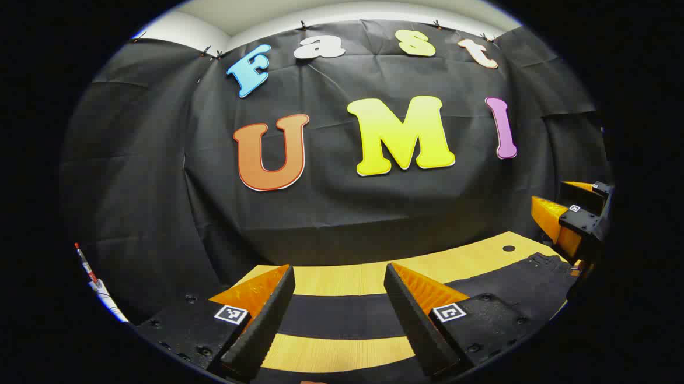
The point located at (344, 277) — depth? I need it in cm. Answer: 49.0
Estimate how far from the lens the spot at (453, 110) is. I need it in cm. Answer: 49.9
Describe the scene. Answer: Colorful letters spelling "Fast UMI" hang on a black cloth backdrop. In front is a surface with light wood-colored and black bands, and the gripper's black and orange fingers reach in from the bottom. Part of another black and orange device is visible at the right.
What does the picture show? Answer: A fisheye view from a gripper with black and orange fingers, facing a black cloth with colorful letters on it.
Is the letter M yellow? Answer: Yes, it is yellow.
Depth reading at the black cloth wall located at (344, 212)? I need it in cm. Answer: 53.7
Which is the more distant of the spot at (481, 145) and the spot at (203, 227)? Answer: spot at (203, 227)
